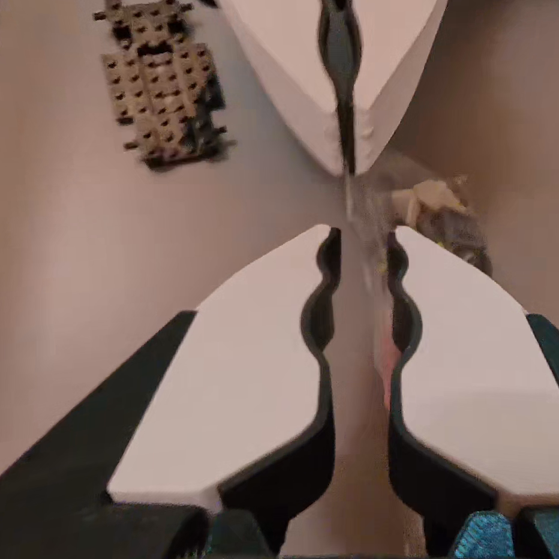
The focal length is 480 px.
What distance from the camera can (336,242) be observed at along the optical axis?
0.389ft

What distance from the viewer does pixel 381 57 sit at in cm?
11.9

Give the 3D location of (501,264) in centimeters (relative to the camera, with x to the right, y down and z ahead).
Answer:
(11.5, -0.7, 22.9)

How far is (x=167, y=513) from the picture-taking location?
65 millimetres

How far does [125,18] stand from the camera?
23.7 cm

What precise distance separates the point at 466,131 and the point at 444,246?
0.295 ft

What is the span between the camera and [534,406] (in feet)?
0.227

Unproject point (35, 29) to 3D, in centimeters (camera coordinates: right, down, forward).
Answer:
(-10.6, -11.5, 24.4)

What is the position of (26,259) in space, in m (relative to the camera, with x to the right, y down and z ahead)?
(-0.100, -0.009, 0.225)

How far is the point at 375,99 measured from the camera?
0.121 metres

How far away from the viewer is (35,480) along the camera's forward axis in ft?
0.234

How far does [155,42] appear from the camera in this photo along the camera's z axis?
23.9 cm

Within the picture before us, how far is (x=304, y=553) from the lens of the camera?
0.671ft
